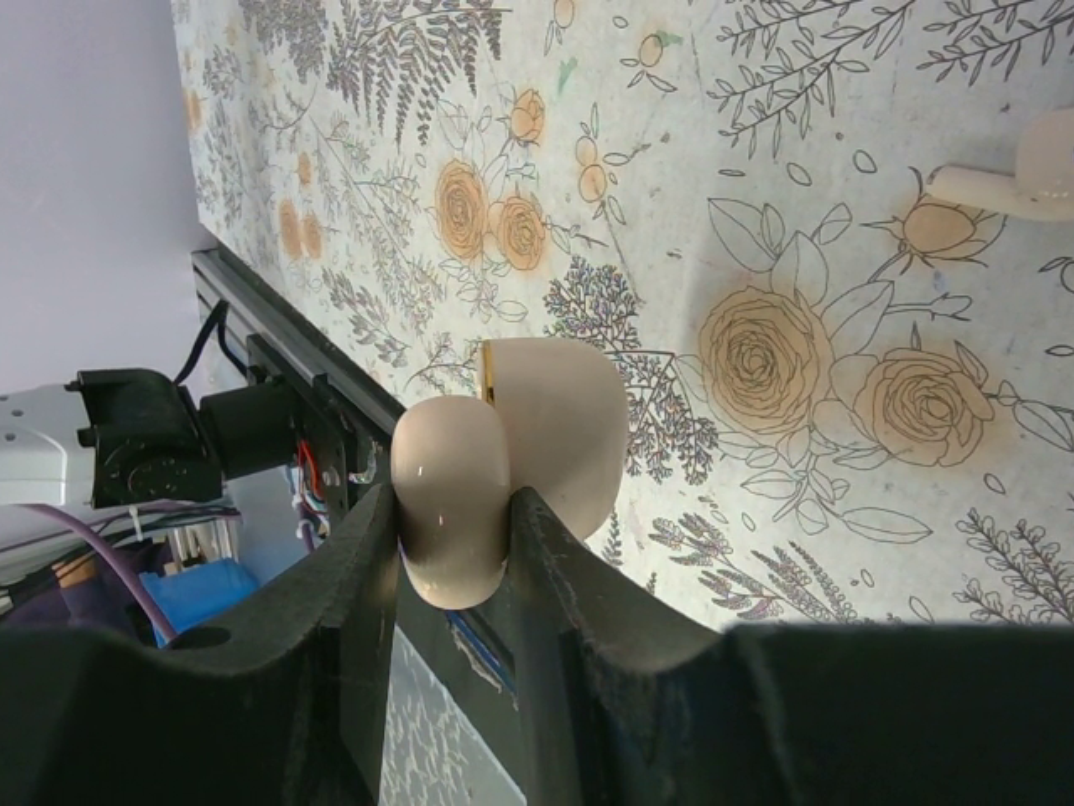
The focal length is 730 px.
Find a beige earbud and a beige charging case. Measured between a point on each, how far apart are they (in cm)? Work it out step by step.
Beige earbud: pixel (1049, 168), depth ≈ 11.8 cm
Beige charging case: pixel (504, 454), depth ≈ 13.2 cm
Difference in the image plane ≈ 10.1 cm
Depth difference = 13.2 − 11.8 = 1.4 cm
Distance = √(difference in the image plane² + depth difference²) = √(10.1² + 1.4²) = 10.2 cm
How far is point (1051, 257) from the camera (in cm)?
13.0
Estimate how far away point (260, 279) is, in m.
0.563
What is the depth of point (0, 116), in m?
0.609
